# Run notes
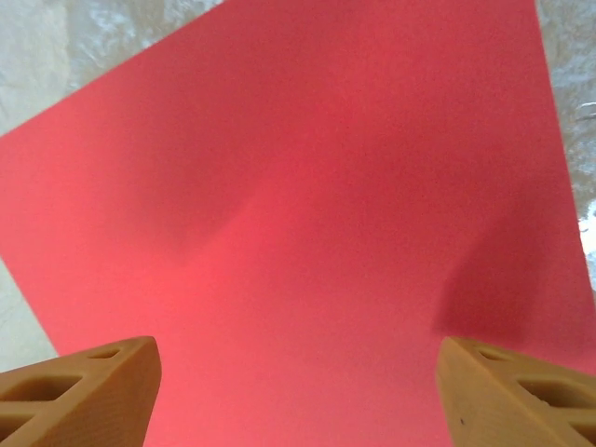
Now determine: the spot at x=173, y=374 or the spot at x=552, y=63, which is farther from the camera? The spot at x=173, y=374.
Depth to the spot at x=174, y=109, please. 4 in.
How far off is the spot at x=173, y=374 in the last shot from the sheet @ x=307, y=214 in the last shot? 4 in.
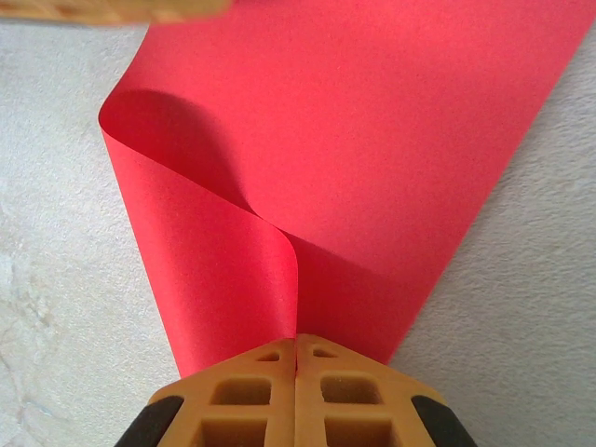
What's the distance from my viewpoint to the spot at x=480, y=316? 3 in.
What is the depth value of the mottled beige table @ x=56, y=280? 6 in.
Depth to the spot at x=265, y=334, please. 4 in.
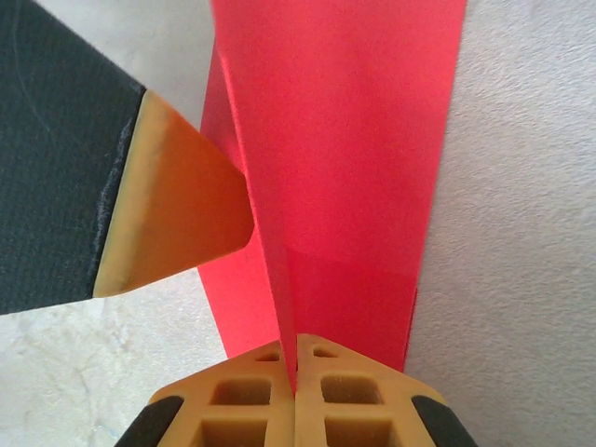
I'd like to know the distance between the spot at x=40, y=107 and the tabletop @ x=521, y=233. 4 in.
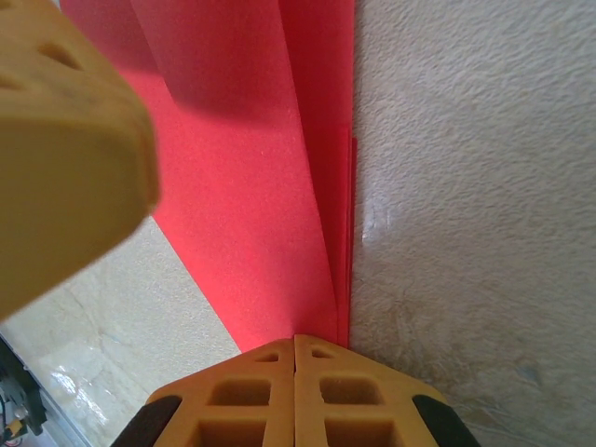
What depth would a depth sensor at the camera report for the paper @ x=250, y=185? 3 in.
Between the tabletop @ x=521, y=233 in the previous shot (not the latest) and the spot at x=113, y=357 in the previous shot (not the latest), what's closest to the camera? The tabletop @ x=521, y=233 in the previous shot (not the latest).
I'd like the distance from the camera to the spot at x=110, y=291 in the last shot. 6 in.
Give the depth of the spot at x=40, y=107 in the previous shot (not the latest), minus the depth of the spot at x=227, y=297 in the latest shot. -2 in.
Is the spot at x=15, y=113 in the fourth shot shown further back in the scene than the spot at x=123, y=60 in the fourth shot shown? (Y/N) N.
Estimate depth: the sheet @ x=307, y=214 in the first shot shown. 4 in.
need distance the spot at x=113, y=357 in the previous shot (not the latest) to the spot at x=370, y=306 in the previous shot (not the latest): 5 in.
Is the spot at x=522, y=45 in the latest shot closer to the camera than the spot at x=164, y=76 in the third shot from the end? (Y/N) Y.
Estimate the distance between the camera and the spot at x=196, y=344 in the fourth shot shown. 5 in.
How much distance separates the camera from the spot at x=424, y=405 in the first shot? 4 in.
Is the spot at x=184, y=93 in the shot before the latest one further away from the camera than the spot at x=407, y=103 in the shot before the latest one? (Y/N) Y.
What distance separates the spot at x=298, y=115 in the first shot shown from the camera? 4 in.
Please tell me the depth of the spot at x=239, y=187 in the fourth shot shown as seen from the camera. 3 in.
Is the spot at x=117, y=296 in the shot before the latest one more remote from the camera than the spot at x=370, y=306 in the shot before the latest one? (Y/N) Y.
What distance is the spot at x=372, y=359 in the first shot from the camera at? 4 in.
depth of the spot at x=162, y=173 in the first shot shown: 5 in.
